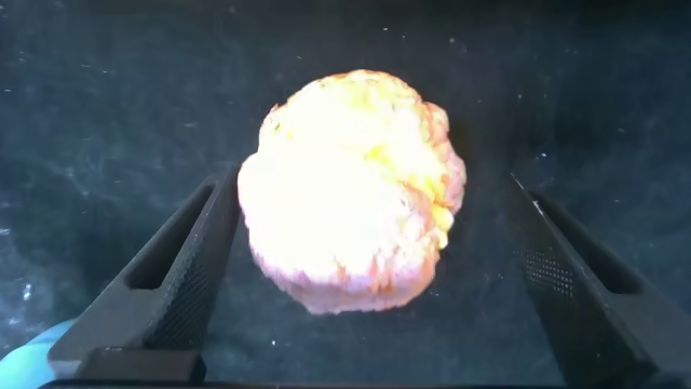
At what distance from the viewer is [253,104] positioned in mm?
131

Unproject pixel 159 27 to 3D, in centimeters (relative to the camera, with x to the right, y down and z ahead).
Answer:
(-6.4, -5.9, 12.0)

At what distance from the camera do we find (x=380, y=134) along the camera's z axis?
0.095m

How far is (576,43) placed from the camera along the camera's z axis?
11.6cm

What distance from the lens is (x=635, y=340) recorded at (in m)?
0.065

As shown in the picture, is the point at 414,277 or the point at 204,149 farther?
the point at 204,149

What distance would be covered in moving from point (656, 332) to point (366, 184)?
65 millimetres

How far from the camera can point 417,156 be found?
0.323 ft

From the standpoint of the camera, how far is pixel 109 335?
6.6cm

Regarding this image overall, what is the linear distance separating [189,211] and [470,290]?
127 mm

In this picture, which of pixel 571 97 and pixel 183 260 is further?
pixel 571 97

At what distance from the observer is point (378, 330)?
0.585 feet

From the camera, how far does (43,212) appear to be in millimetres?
155

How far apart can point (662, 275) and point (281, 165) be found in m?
0.173

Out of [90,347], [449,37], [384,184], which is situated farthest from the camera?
[449,37]

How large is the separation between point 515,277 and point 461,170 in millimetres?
76

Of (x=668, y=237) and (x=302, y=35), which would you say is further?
(x=668, y=237)

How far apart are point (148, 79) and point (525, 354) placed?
213 millimetres

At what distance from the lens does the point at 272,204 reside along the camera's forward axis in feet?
0.312

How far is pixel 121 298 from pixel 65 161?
0.105m

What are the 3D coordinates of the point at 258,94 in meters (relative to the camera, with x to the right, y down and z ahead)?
(-0.031, -0.038, 0.129)

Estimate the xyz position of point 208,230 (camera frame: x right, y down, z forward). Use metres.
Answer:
(-0.036, 0.009, 0.094)

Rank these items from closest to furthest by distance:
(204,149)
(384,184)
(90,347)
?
(90,347)
(384,184)
(204,149)
